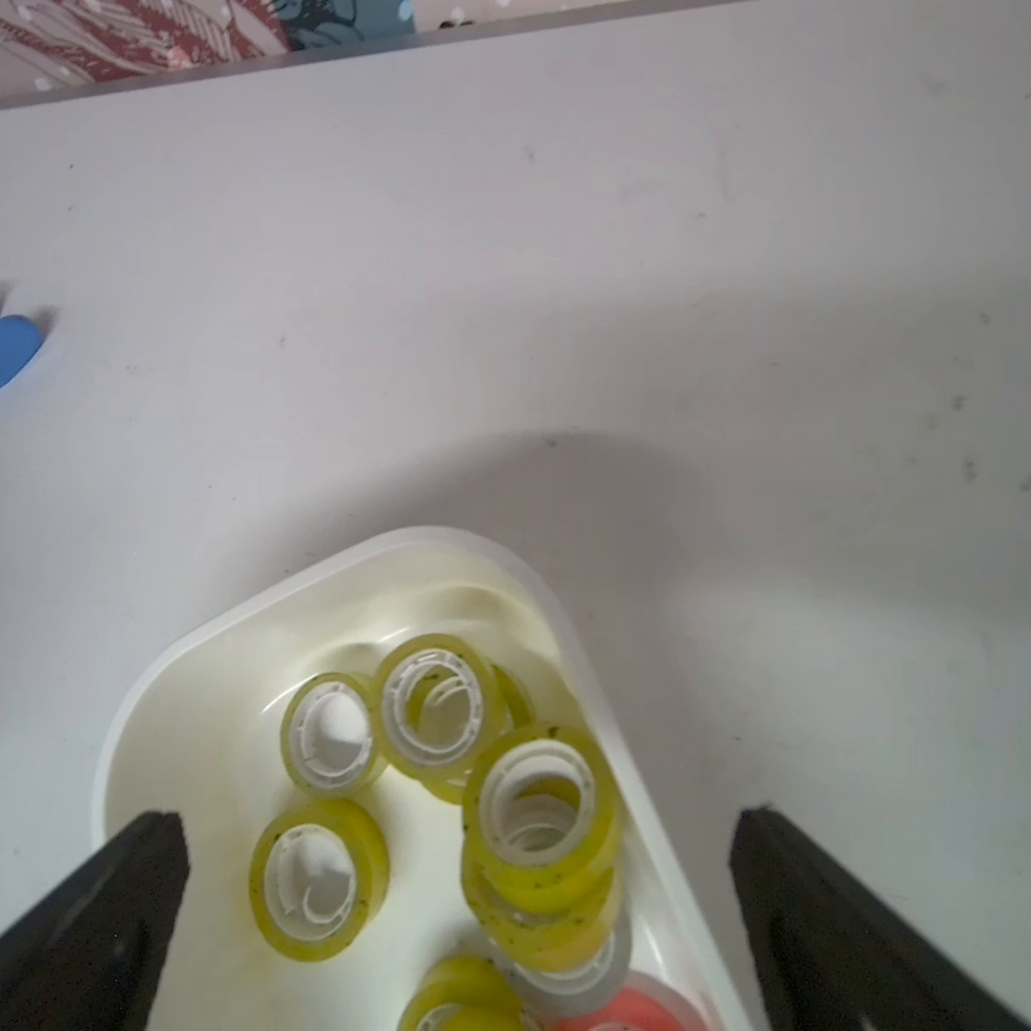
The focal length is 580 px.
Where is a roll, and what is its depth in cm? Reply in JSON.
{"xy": [539, 800], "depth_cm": 18.4}
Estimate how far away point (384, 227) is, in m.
0.303
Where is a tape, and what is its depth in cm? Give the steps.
Location: (322, 850)
Edges: (250, 893), (388, 868)
Size in the image = √((388 − 250)² + (893 − 868)²) = 140 px
Physical size ≈ 5.2 cm
Depth = focal length × physical size ÷ size in the image = 580 × 5.2 ÷ 140 = 21.5 cm
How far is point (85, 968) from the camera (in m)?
0.072
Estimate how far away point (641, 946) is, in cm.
19.6
